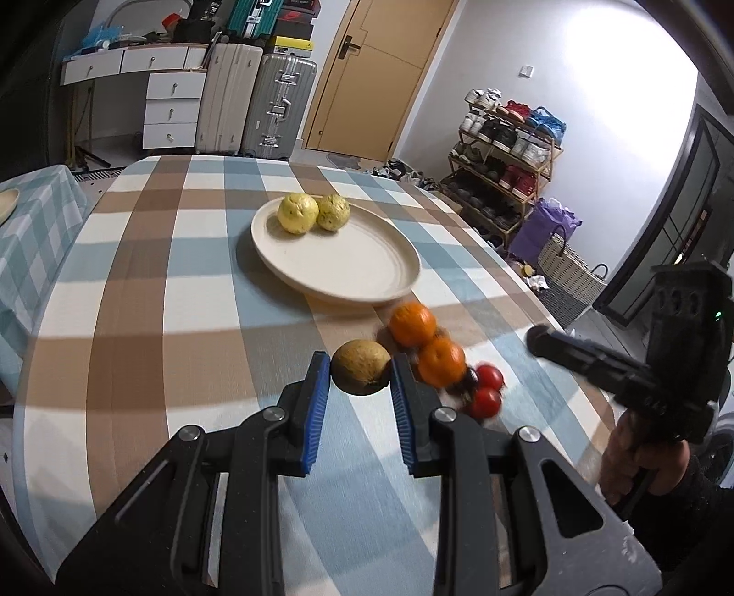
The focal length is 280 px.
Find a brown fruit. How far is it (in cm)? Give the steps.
Location: (360, 363)
Edge pixels: (357, 394), (362, 339)
Size in the image = √((362 − 357)² + (394 − 339)²) = 55 px
Physical size ≈ 2.5 cm
Depth = focal length × physical size ÷ size in the image = 280 × 2.5 ÷ 55 = 12.7 cm
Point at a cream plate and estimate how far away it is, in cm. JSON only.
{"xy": [368, 263], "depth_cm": 33.7}
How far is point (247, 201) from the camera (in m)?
0.363
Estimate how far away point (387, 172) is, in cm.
215.7
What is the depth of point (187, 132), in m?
1.261
